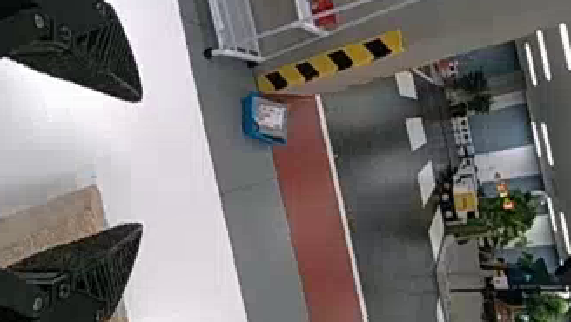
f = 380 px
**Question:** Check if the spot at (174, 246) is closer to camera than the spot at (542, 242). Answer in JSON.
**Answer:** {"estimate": true}

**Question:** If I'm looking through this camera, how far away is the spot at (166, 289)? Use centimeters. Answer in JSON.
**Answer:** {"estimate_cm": 31.0}

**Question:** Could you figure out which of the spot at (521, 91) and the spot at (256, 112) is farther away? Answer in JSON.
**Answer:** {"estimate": "spot at (521, 91)"}

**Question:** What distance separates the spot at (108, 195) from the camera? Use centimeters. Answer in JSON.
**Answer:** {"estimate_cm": 28.1}

